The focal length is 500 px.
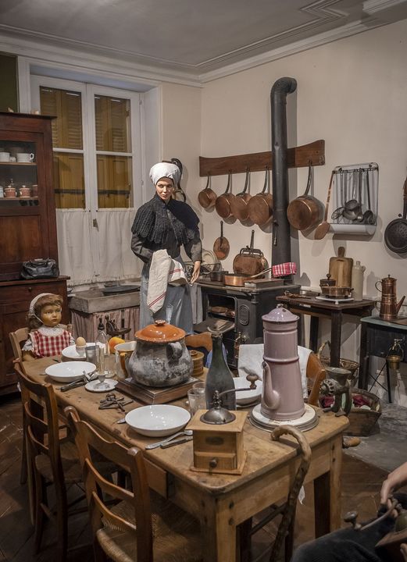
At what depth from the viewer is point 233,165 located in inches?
211

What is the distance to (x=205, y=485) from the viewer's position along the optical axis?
4.61ft

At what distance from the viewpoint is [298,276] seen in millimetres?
4832

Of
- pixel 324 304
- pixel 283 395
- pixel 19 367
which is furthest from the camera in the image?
pixel 324 304

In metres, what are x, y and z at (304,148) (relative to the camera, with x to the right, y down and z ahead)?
(0.93, -1.22, 4.63)

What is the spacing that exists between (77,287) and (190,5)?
2.84 metres

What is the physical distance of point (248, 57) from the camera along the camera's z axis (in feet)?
16.5

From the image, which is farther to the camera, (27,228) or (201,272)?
(201,272)

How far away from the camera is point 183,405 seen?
1.97 metres

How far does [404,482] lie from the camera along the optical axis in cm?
158

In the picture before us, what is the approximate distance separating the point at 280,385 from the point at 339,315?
7.49 feet

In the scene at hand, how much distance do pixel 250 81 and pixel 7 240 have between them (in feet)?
9.44

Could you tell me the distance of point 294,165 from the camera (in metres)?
4.75

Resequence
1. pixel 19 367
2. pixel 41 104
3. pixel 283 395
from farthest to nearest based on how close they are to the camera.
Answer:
1. pixel 41 104
2. pixel 19 367
3. pixel 283 395

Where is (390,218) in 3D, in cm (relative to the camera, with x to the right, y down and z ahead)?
(151, -51, 406)

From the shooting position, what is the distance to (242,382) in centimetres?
217

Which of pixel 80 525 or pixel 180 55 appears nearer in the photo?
pixel 80 525

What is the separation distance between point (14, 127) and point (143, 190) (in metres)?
1.79

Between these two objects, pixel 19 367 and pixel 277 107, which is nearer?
pixel 19 367

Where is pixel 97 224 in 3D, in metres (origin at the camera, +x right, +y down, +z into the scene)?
(-1.13, -0.60, 5.34)

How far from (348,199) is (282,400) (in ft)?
9.69

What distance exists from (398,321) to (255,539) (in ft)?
6.53

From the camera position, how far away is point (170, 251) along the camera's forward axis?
13.5 ft
